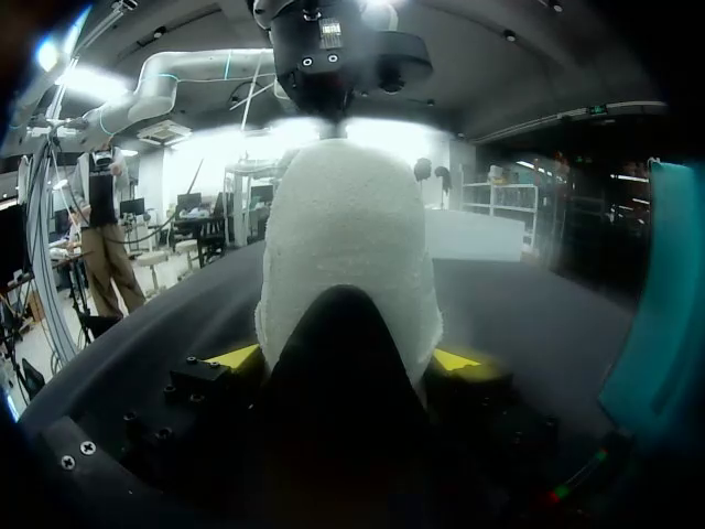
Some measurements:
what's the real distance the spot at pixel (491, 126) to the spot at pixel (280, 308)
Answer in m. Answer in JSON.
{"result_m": 5.299}
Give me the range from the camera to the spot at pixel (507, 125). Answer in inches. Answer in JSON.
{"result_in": 118.3}
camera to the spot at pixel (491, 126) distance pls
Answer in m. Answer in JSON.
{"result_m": 3.367}
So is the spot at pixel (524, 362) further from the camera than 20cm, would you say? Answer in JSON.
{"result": false}
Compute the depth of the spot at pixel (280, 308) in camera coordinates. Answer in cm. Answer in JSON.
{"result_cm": 7.9}
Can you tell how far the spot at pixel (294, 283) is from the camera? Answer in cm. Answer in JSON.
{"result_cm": 7.7}
